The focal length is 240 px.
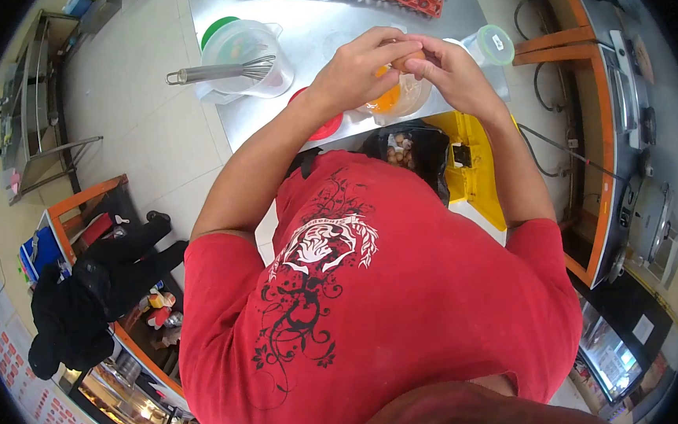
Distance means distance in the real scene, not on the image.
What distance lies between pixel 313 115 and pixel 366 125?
32.8 cm

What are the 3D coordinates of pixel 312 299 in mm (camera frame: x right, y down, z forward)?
(-22, 71, 189)

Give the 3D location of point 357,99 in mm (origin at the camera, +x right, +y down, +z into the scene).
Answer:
(23, -138, 274)

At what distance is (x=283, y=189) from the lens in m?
0.57

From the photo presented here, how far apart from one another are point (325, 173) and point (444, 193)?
68.1 centimetres

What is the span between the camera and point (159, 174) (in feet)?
4.45

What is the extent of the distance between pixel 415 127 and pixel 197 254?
790 millimetres

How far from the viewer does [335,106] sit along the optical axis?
27.8cm

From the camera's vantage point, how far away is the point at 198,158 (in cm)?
160.0

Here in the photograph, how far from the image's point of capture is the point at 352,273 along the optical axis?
20.6 centimetres

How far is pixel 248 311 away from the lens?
190mm

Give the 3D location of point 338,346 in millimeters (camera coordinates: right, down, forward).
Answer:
(0, 99, 160)

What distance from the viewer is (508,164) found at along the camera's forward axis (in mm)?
292

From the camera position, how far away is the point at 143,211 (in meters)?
1.45

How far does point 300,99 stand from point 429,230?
0.727 ft

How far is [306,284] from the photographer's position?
0.654 ft
